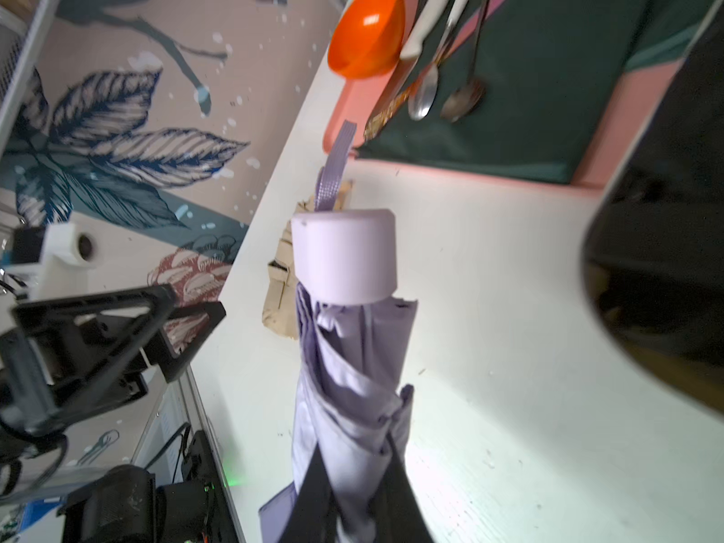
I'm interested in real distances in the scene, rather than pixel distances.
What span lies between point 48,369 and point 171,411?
0.496 meters

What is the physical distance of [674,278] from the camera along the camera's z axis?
10.6cm

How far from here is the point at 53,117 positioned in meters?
0.415

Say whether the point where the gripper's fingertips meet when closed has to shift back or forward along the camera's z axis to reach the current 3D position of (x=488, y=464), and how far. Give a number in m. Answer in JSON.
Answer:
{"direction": "forward", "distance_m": 0.119}

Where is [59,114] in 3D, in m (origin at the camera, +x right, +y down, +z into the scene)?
(-0.434, -0.209, 0.417)

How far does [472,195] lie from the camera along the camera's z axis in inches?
10.81

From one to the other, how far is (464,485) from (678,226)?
7.76 inches

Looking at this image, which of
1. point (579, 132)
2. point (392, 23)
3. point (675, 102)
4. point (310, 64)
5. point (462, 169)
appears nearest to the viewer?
point (675, 102)

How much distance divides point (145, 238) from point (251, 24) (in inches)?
15.59

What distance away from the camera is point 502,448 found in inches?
8.33

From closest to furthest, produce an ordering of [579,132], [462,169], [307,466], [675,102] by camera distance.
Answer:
[307,466] < [675,102] < [579,132] < [462,169]

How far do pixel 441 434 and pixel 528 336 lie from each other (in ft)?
0.314

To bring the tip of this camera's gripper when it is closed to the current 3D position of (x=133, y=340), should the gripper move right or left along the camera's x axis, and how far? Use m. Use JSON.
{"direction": "left", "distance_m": 0.137}

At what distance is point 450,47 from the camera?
0.327 m

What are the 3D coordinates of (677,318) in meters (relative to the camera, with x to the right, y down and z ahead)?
(0.110, 0.015, 0.110)

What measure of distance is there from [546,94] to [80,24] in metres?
0.584

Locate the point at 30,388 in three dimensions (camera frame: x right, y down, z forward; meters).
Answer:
(-0.185, 0.061, 0.163)

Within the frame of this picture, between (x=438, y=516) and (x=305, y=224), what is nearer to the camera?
(x=305, y=224)

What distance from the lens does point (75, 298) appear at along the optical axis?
17.8 centimetres

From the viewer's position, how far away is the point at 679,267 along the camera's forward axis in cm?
10.3

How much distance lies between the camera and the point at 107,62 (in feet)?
1.406

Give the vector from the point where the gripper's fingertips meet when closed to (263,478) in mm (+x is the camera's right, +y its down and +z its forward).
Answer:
(-115, 180, 264)

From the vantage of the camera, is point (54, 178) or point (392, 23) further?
point (54, 178)

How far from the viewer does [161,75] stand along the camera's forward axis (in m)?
0.470

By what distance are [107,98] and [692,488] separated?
705mm

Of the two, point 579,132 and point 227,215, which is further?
point 227,215

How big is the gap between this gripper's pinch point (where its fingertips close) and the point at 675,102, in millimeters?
163
